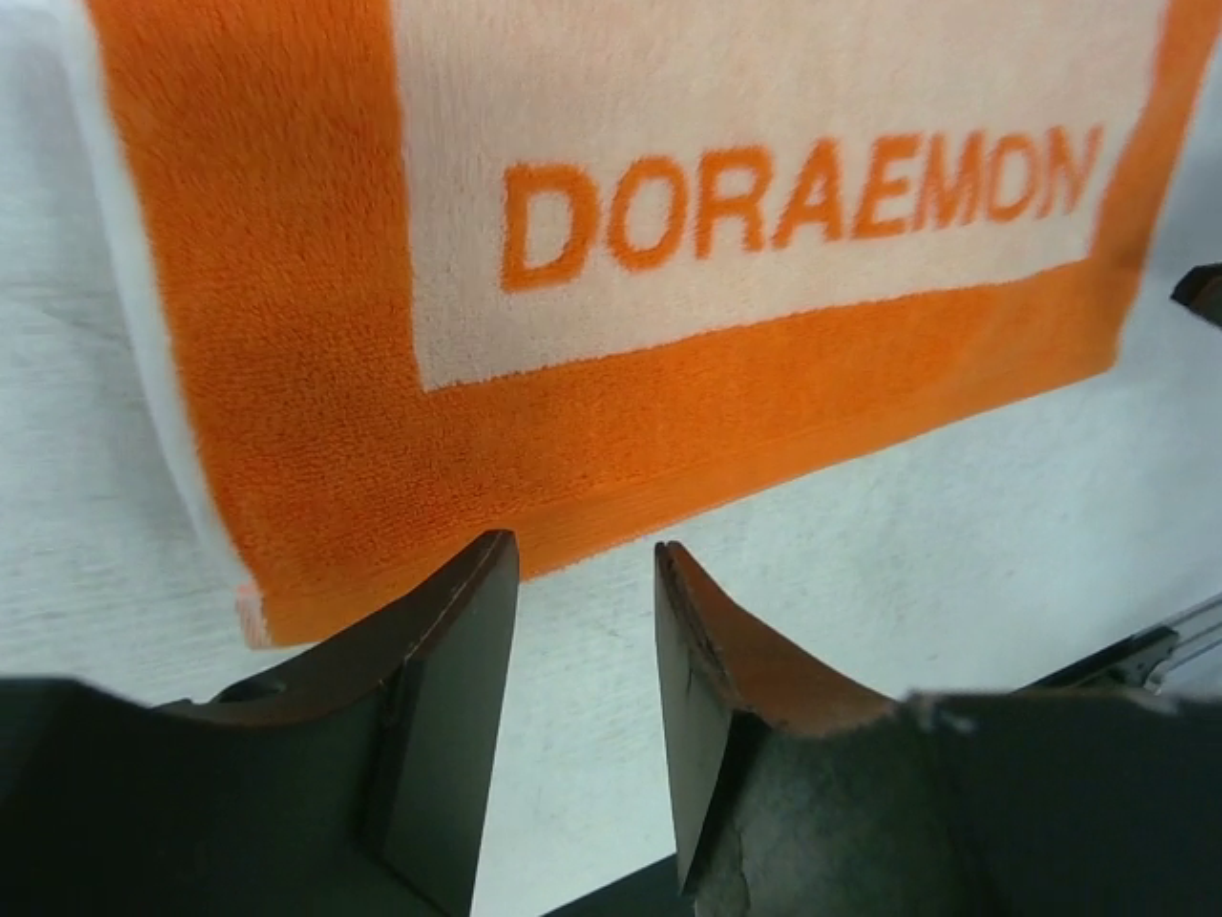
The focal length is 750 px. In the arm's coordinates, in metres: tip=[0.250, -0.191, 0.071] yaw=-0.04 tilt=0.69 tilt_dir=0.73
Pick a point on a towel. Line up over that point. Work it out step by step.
Towel: at (569, 276)
Spot straight below the gripper: (491, 467)
Gap right in the picture ≈ 0.020 m
Gap up in the picture ≈ 0.046 m
Picture right, in the arm's axes = (cos(yaw), sin(yaw)) = (cos(-0.04), sin(-0.04)) = (0.999, -0.040)
Picture up, in the arm's axes = (-sin(yaw), cos(yaw)) = (0.040, 0.999)
Move = gap right × picture right + gap up × picture up = 0.020 × (0.999, -0.040) + 0.046 × (0.040, 0.999) = (0.022, 0.045) m
New position = tip + move = (0.250, -0.191) + (0.022, 0.045) = (0.272, -0.146) m
Length of the move = √(0.022² + 0.045²) = 0.050 m
Lined up to begin with (within 0.02 m)? 0.050 ≥ 0.02, so no
